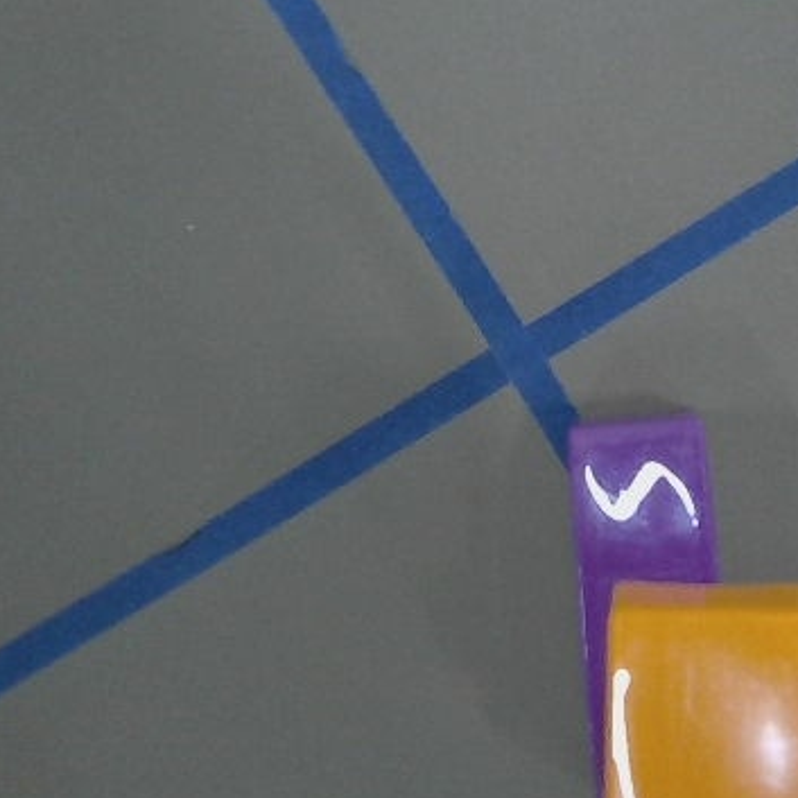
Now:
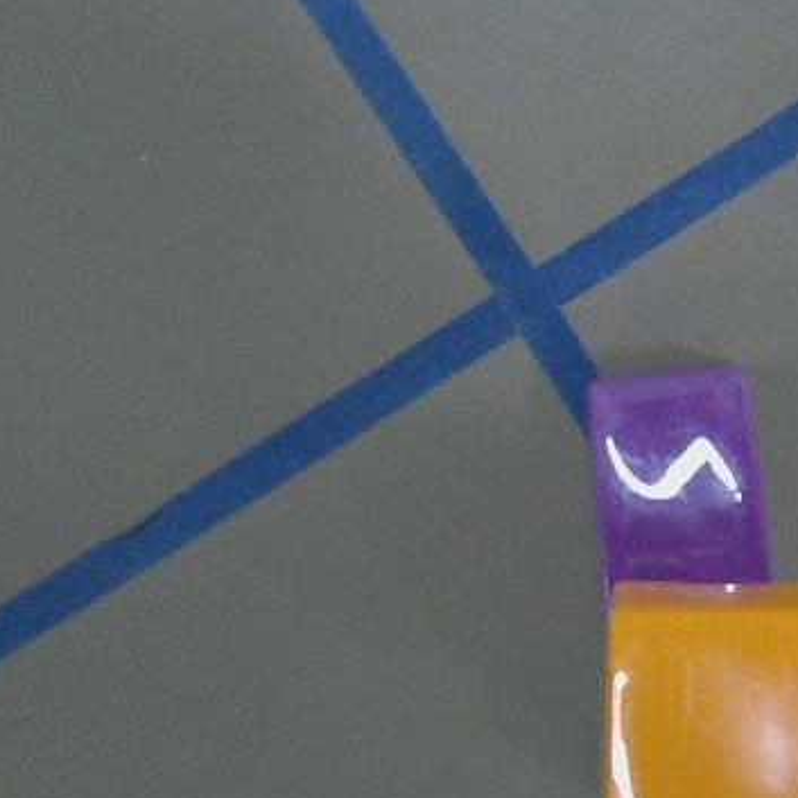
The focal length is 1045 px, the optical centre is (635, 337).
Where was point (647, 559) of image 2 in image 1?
[616, 578]
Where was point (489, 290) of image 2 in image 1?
[485, 345]
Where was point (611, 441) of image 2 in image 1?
[588, 477]
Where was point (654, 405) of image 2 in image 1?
[624, 447]
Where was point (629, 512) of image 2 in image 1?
[602, 538]
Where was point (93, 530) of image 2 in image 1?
[143, 546]
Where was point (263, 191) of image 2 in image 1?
[293, 257]
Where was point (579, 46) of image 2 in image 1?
[566, 137]
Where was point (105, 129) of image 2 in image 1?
[157, 203]
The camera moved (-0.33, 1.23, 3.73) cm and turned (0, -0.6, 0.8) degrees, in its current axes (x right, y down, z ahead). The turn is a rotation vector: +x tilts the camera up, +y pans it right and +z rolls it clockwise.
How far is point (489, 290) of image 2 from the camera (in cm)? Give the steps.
In image 1: (485, 345)
Lens distortion: small
Without the rotation = (485, 345) rotated by (0, 0.6, -0.8) degrees = (496, 347)
Disparity in y = 347 − 290 = 57 px
Pixels from centre = 347 − 337 = 10 px
Depth = (focal length × move down − pixels from centre × move ahead) ÷ disparity = (1045 × 1.23 − 10 × 3.73) ÷ 57 = (1285.35 − 37.3) ÷ 57 = 1248.05 ÷ 57 = 21.9 cm
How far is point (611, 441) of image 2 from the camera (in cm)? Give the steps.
In image 1: (588, 477)
Lens distortion: small
Without the rotation = (588, 477) rotated by (0, 0.6, -0.8) degrees = (601, 478)
Disparity in y = 478 − 441 = 37 px
Pixels from centre = 478 − 337 = 141 px
Depth = (focal length × move down − pixels from centre × move ahead) ÷ disparity = (1045 × 1.23 − 141 × 3.73) ÷ 37 = (1285.35 − 525.93) ÷ 37 = 759.42 ÷ 37 = 20.5 cm
